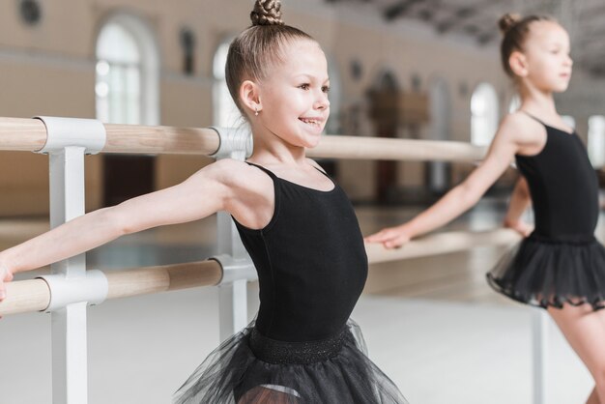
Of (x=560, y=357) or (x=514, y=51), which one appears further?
(x=560, y=357)

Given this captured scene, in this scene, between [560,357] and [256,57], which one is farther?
[560,357]

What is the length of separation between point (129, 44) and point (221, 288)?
8021mm

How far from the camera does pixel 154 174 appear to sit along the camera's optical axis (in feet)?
25.5

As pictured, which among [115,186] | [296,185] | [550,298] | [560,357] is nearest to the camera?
[296,185]

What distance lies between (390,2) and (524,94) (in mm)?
6810

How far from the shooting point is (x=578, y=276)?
148 cm

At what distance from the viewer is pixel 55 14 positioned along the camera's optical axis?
786cm

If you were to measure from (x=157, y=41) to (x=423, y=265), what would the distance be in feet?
14.7

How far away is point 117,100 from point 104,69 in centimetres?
34

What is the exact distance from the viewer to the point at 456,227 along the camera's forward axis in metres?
7.10

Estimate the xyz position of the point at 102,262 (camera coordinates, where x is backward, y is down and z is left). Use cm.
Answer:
(-522, 40, 133)

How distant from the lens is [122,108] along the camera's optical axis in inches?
314

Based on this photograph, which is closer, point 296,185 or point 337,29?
point 296,185

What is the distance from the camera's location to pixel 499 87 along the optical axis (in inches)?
295

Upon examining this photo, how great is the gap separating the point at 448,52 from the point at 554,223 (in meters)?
6.50

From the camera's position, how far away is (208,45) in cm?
902

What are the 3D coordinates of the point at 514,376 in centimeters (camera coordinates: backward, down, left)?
(-256, 57, -69)

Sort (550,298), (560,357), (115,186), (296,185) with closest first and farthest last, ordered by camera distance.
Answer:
(296,185), (550,298), (560,357), (115,186)

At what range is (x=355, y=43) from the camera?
26.7 ft

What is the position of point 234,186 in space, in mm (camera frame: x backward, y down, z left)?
(-942, -19, 82)

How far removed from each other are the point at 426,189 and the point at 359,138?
256 inches

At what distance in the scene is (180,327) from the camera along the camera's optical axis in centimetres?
335
